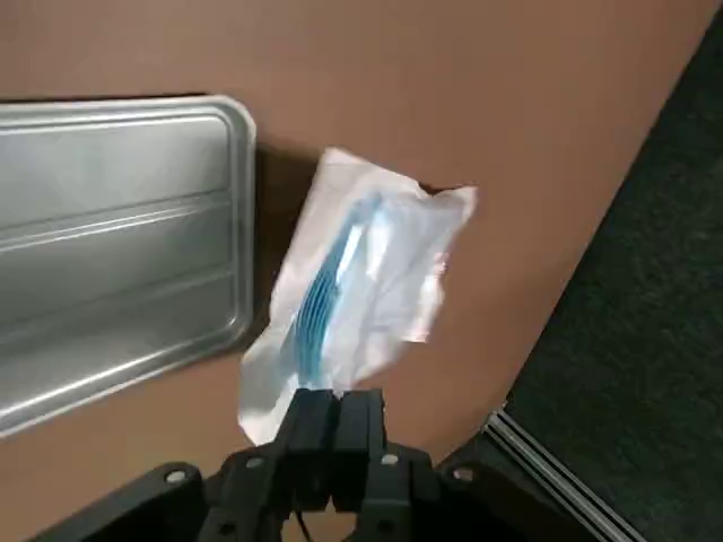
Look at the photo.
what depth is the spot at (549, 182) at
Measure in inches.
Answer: The spot at (549, 182) sits about 16.9 in away.
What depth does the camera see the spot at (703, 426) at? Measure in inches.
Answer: Close to 23.5 in.
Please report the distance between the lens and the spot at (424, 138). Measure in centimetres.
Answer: That's 27.4 cm.
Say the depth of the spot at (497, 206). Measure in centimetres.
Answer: 38.5 cm.
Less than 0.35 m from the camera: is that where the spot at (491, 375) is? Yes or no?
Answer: No
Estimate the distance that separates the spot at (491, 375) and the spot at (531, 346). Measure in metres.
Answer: 0.111 m or so.
